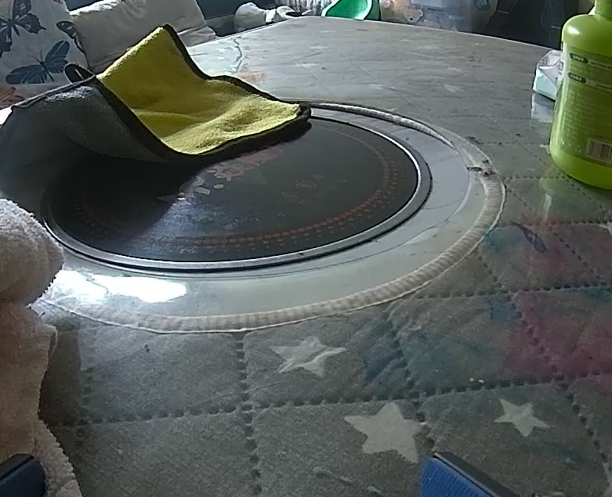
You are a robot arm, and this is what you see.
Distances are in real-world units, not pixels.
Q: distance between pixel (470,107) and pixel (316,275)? 0.277 meters
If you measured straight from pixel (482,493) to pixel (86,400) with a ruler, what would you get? 0.129 meters
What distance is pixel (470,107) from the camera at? 0.447 meters
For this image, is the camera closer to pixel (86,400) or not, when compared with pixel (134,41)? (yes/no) Yes
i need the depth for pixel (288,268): 0.243 meters
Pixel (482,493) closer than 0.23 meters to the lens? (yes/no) Yes
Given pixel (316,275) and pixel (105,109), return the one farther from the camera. Pixel (105,109)
